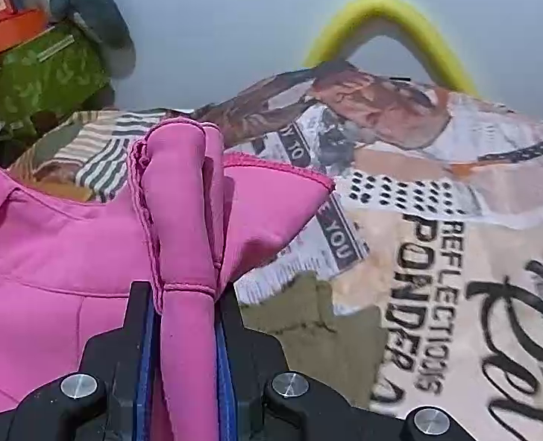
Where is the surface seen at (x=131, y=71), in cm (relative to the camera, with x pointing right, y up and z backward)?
(-50.9, 55.5, -159.3)

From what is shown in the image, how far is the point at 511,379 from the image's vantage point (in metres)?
0.333

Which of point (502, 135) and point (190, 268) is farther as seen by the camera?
point (502, 135)

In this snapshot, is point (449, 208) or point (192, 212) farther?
point (449, 208)

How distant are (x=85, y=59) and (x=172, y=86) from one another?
13.09 inches

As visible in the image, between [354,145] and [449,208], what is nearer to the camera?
[449,208]

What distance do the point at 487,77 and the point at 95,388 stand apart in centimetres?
140.6

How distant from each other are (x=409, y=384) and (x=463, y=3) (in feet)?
3.713

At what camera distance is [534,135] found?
20.04 inches

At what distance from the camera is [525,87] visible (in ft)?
3.925

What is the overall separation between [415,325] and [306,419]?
1.227 ft

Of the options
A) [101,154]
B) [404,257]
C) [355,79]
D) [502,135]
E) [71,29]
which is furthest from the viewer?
[71,29]

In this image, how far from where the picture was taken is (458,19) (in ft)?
3.746

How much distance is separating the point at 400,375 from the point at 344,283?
5.26 inches

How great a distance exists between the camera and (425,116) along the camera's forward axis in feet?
1.934

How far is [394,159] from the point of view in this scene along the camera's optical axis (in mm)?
529

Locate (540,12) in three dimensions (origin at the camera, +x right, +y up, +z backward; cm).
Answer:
(78.7, 54.3, -103.5)

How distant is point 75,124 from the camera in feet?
3.256

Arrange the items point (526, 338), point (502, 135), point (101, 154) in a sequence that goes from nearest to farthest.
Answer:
point (526, 338) → point (502, 135) → point (101, 154)

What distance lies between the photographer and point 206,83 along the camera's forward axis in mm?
1536

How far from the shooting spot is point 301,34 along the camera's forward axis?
132.3 cm

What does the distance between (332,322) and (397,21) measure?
106.3cm

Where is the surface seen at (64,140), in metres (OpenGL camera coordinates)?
(-0.453, 0.176, -0.931)
